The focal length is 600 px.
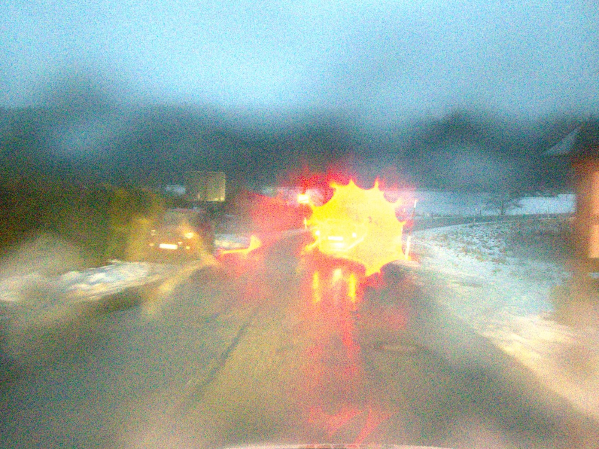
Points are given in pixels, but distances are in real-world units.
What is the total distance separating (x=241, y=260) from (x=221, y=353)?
1272 centimetres

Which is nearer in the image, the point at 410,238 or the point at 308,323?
the point at 308,323

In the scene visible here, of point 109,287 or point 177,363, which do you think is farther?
point 109,287

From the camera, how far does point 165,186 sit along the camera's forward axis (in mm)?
22553

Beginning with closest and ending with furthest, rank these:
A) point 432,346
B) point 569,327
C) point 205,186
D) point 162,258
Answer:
1. point 432,346
2. point 569,327
3. point 162,258
4. point 205,186

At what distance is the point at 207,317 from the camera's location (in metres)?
9.21

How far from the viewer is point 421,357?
6.85 m

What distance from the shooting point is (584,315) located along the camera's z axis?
823 cm

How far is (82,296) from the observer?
10.6 meters

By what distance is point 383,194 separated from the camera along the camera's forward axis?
2408cm

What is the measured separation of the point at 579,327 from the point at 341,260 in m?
12.6

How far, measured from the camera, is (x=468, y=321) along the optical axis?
9645 mm

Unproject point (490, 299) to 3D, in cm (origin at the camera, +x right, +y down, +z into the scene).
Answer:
(413, 155, 1293)

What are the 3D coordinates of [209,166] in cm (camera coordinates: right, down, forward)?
(-410, -253, 2774)

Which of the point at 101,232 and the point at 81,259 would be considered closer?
the point at 81,259

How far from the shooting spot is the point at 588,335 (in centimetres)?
777

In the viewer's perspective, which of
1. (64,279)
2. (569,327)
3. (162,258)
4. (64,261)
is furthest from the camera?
(162,258)

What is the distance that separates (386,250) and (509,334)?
51.9 feet

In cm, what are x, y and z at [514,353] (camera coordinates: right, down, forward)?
(261, 149, 729)

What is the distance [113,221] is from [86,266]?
6.41 ft

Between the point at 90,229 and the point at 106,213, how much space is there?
81cm

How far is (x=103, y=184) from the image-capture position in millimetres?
16930

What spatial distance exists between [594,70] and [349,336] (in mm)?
7134
